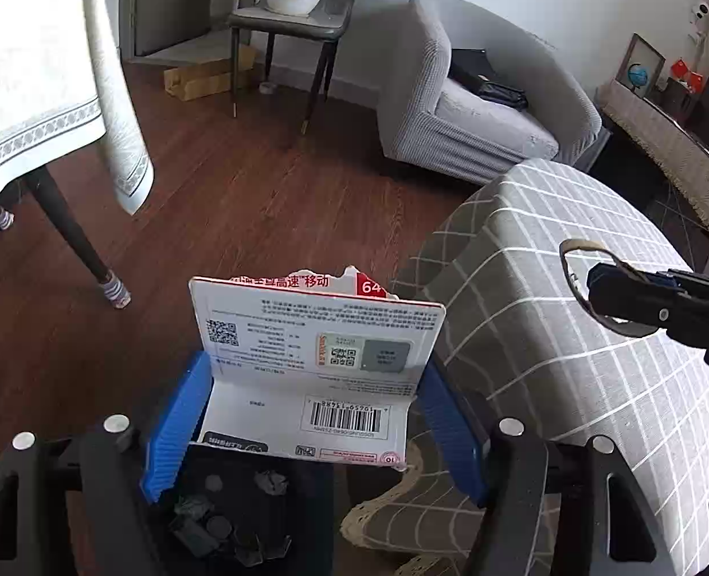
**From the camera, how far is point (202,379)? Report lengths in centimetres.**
10.4 centimetres.

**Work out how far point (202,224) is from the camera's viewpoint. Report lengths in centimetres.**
84.6 centimetres.

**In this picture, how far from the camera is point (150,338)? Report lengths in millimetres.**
628 millimetres.

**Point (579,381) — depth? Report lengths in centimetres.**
16.5 centimetres.

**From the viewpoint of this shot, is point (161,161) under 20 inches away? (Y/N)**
N.

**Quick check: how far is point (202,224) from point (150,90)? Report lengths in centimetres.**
101.3 centimetres.

